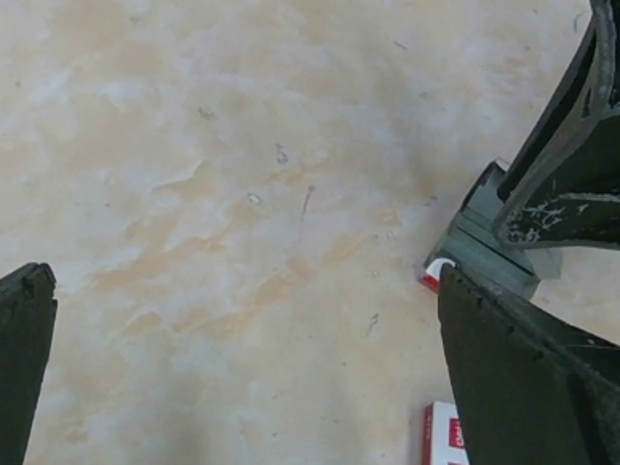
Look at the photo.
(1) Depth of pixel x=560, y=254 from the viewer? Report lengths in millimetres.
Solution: Its depth is about 302 millimetres.
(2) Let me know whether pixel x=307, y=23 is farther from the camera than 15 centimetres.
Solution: yes
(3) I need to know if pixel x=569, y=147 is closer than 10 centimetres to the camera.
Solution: no
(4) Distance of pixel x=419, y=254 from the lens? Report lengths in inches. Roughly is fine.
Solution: I'd say 11 inches.
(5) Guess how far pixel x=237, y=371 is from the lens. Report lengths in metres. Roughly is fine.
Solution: Around 0.25 metres.
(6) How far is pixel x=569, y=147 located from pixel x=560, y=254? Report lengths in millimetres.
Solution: approx 111 millimetres
